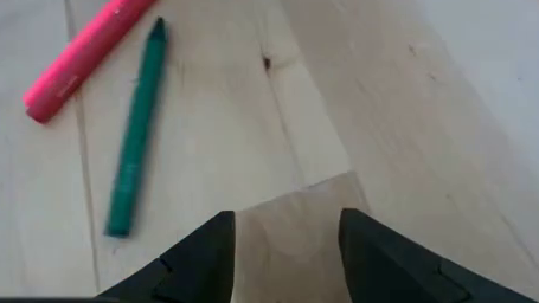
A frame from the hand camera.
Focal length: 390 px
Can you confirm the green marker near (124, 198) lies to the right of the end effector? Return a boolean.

false

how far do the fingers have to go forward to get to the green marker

2.1 centimetres

